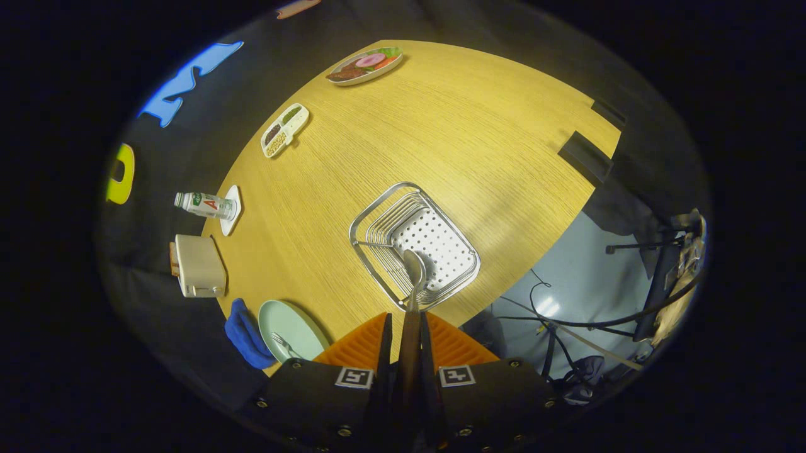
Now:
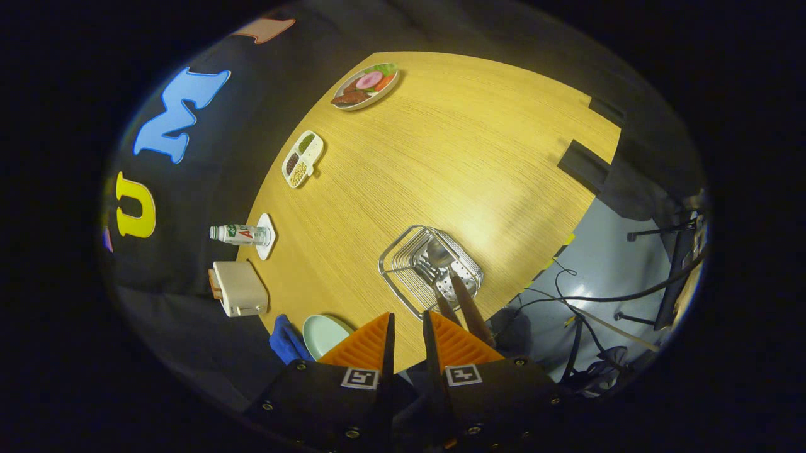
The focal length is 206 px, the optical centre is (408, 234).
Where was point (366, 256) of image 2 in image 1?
[336, 233]
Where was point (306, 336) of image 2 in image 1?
[262, 324]
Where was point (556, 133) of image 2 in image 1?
[557, 124]
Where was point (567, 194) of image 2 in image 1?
[567, 182]
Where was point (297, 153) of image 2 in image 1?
[280, 124]
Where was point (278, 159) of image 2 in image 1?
[260, 130]
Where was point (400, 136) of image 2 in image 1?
[392, 110]
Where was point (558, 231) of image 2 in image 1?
[557, 219]
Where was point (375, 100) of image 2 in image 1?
[372, 77]
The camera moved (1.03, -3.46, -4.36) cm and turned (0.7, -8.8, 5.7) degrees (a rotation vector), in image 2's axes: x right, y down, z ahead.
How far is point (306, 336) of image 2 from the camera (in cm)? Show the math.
Same point in image 1: (262, 324)
Lens distortion: too large to triangulate
Depth ≈ 39.4 cm
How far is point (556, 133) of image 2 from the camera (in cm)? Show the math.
Same point in image 1: (557, 124)
Lens distortion: too large to triangulate
Depth ≈ 21.2 cm
